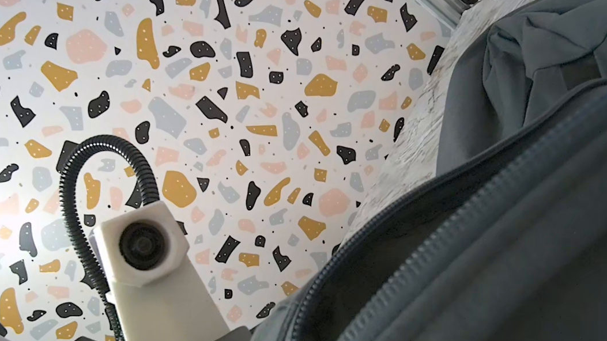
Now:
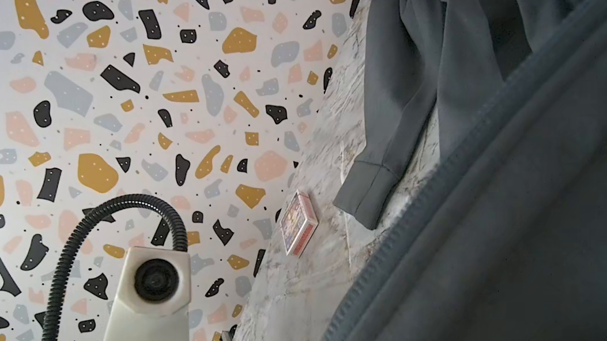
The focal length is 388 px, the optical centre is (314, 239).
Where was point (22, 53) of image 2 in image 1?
[135, 79]
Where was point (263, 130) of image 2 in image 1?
[331, 168]
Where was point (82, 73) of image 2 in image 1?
[180, 101]
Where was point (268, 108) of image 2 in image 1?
[339, 149]
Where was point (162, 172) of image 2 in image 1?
[235, 195]
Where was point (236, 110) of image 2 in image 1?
[309, 148]
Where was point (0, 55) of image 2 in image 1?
[117, 79]
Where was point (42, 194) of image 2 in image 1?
[129, 202]
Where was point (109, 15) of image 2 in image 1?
[211, 53]
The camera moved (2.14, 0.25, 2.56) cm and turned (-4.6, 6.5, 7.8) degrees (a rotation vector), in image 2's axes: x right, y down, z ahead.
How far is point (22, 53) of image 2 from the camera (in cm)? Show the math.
In image 1: (135, 79)
Lens distortion: small, but non-square pixels can throw off triangulation
Depth by eye ≈ 58.9 cm
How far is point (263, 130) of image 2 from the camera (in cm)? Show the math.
In image 1: (331, 168)
Lens distortion: small, but non-square pixels can throw off triangulation
Depth by eye ≈ 71.5 cm
